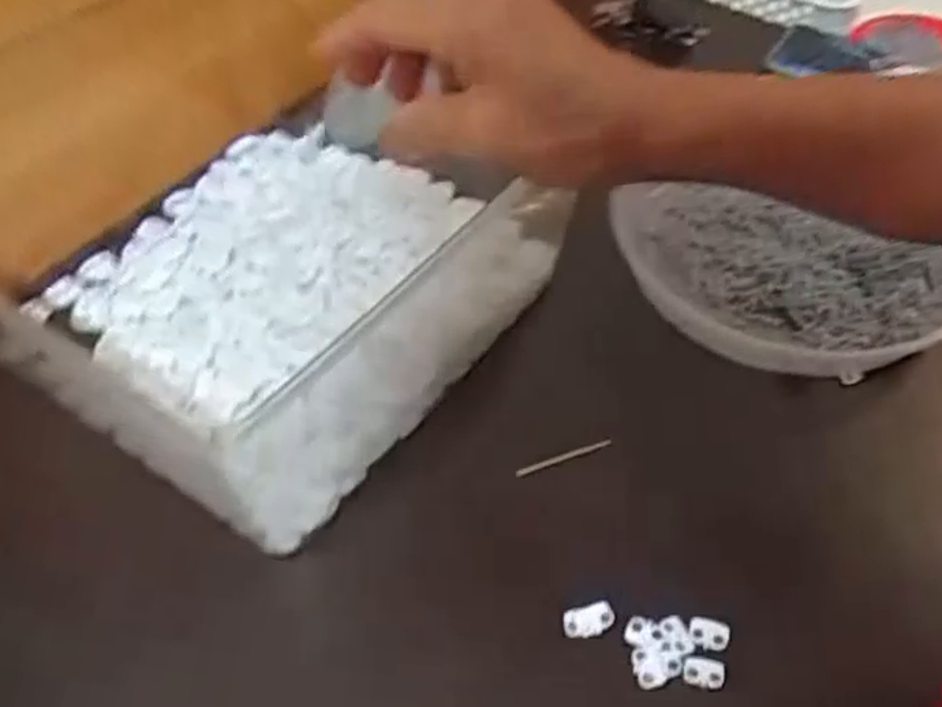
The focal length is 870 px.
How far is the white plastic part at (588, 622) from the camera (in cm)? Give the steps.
Edge pixels: (562, 629), (615, 614)
Physical size ≈ 2.7 cm
Apparent size = √((615 - 562)² + (629 - 614)²) = 55 px
Depth = focal length · physical size / apparent size = 870 · 2.7 / 55 = 42.7 cm
